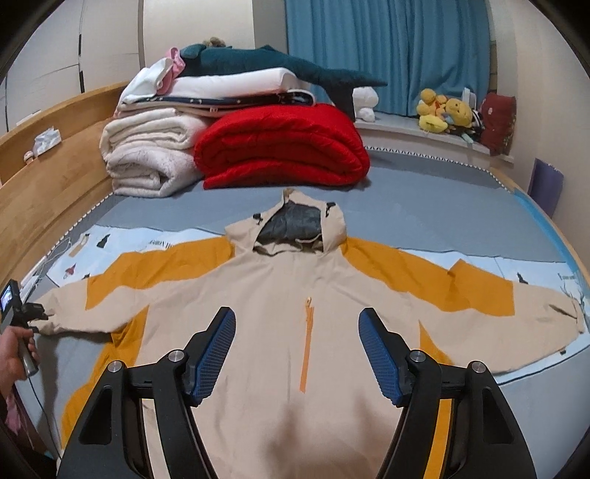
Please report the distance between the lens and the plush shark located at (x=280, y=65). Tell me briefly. Its depth is about 63.7 centimeters.
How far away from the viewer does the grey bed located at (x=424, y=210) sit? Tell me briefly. 58.8 centimeters or so.
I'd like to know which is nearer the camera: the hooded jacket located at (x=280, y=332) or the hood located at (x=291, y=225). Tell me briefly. The hooded jacket is closer to the camera.
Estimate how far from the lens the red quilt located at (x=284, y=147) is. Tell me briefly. It's roughly 62.9 centimeters from the lens.
